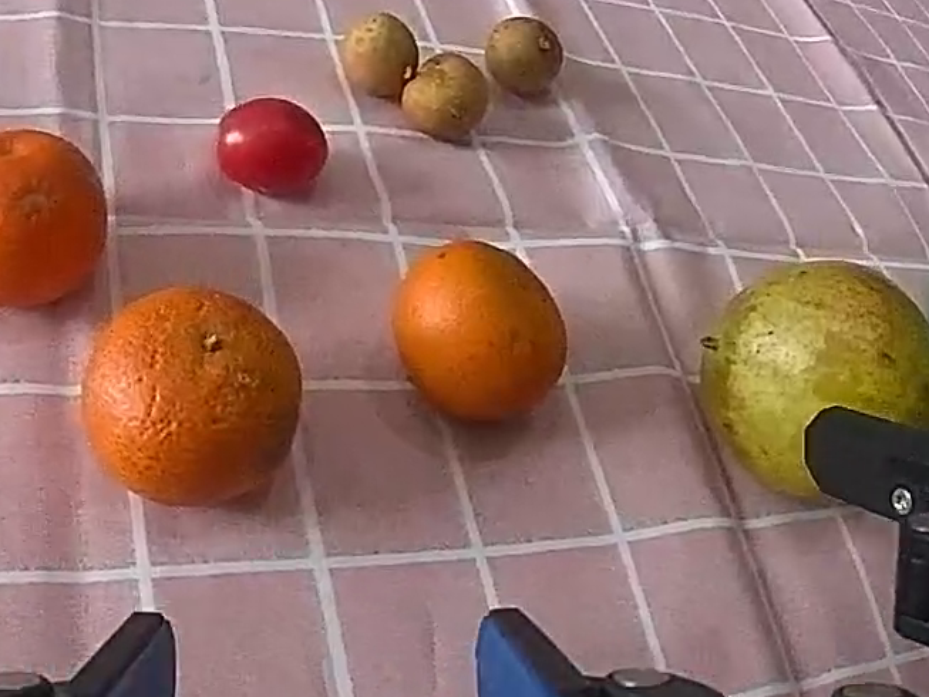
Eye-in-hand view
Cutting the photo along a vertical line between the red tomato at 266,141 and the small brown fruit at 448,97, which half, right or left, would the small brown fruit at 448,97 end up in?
right
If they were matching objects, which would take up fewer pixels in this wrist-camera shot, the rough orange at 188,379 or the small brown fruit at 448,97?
the small brown fruit
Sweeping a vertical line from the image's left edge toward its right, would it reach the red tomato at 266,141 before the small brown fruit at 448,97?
yes
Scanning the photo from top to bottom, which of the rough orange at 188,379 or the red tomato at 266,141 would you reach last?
the rough orange
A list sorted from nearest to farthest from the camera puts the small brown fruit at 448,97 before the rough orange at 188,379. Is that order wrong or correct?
wrong
